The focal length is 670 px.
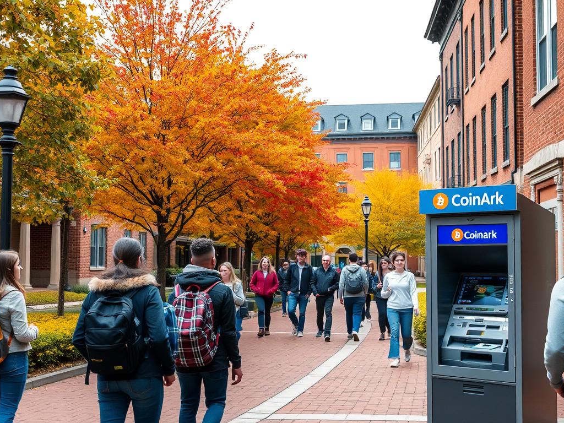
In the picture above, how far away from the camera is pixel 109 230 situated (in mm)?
35243

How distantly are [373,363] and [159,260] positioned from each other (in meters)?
6.75

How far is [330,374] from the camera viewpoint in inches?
400

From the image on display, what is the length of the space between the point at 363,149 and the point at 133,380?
72344 millimetres

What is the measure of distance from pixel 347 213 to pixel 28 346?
40215mm

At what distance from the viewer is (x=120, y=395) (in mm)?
4592

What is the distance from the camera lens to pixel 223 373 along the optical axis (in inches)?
208

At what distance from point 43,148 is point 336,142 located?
217 ft

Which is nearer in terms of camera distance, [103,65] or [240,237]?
[103,65]

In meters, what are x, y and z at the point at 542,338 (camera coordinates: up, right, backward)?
(-1.16, 2.37, -6.06)

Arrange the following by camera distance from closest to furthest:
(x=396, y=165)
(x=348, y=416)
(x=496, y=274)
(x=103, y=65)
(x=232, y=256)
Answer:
(x=496, y=274)
(x=348, y=416)
(x=103, y=65)
(x=232, y=256)
(x=396, y=165)

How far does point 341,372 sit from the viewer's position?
10.4 metres

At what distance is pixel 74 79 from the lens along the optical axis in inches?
460

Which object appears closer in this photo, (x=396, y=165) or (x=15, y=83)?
(x=15, y=83)

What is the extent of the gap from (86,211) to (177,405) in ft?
20.3

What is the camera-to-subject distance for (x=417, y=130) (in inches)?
2681

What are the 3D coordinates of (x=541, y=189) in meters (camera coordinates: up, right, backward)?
(0.42, 4.98, -12.78)

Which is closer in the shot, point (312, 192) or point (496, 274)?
point (496, 274)

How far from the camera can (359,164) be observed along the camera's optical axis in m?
75.1

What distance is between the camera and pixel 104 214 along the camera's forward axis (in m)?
17.0

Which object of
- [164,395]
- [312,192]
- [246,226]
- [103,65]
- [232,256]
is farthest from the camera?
[232,256]

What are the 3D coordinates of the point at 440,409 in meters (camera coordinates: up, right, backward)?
(-1.69, 1.35, -5.70)

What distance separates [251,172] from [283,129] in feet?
29.6
